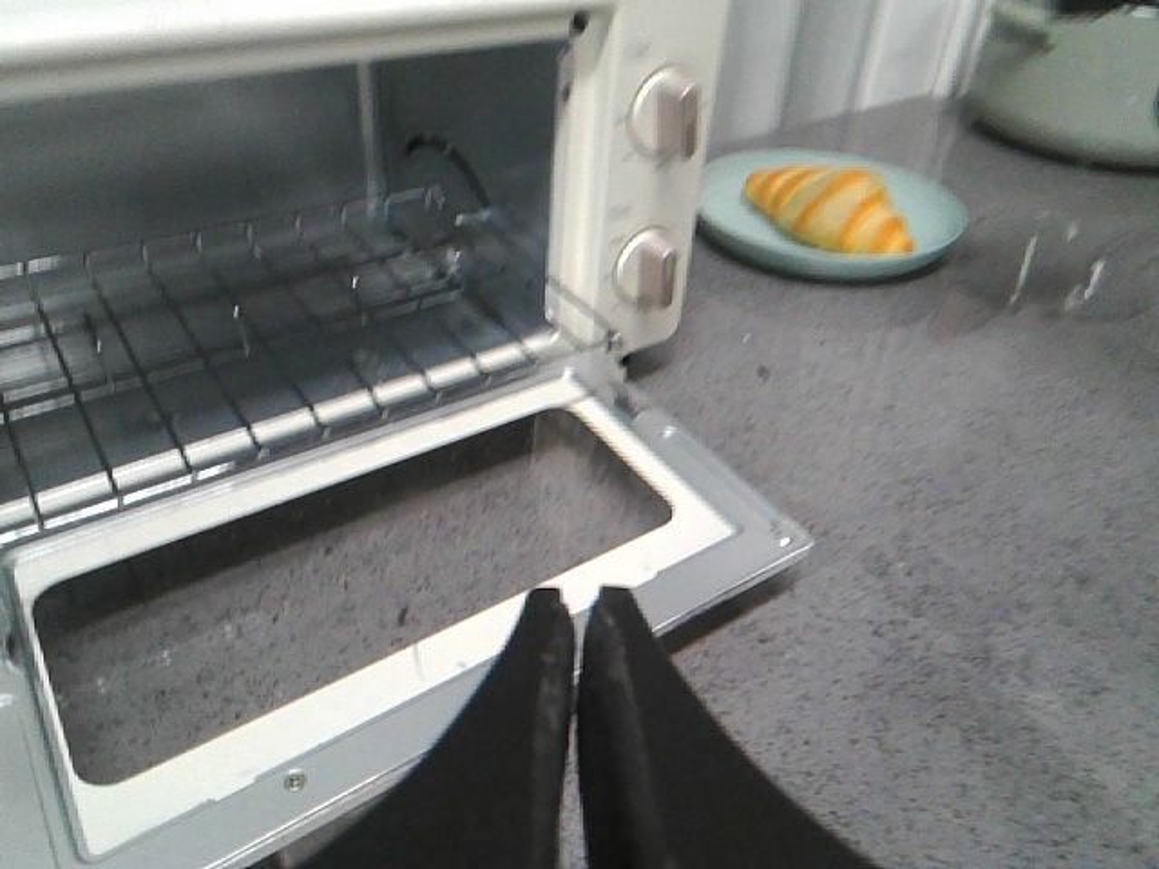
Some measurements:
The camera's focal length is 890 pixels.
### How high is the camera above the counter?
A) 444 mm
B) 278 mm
B)

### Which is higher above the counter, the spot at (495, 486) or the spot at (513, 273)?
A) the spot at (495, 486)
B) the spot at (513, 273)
B)

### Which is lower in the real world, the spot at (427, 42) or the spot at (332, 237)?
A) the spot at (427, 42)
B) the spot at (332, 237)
B)

